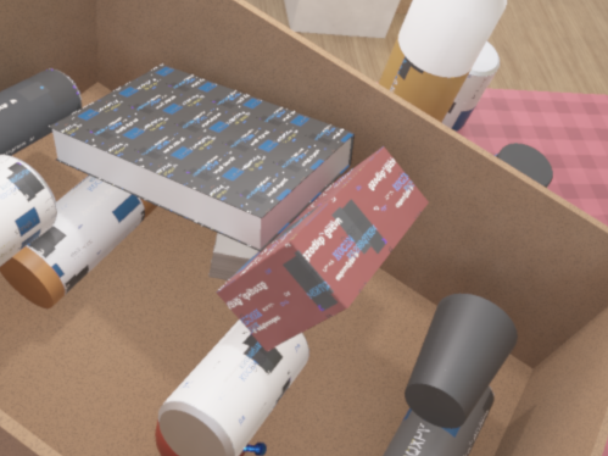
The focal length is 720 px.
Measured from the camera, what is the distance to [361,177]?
55.6 cm

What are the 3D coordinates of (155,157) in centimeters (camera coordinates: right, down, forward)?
(-12.2, -5.8, 59.6)

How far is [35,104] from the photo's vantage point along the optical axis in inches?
25.82

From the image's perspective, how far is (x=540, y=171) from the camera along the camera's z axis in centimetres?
77.3

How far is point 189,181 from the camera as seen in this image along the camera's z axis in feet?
1.88

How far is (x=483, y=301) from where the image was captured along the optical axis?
625 mm

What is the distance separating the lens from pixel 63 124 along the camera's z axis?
2.059 ft

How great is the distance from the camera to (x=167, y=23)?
715mm

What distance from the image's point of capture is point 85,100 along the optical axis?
2.709 feet

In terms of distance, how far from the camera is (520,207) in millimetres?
622
